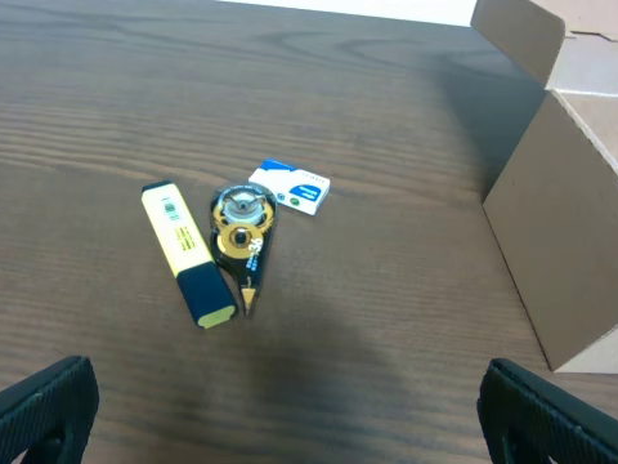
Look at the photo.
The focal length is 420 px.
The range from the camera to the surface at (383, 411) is 8.6 in.
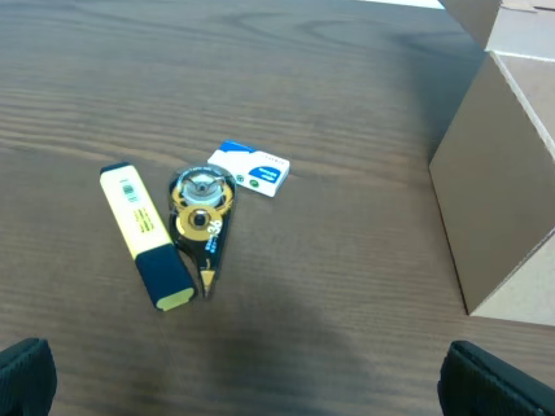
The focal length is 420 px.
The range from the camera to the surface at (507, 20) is 12.6 in.
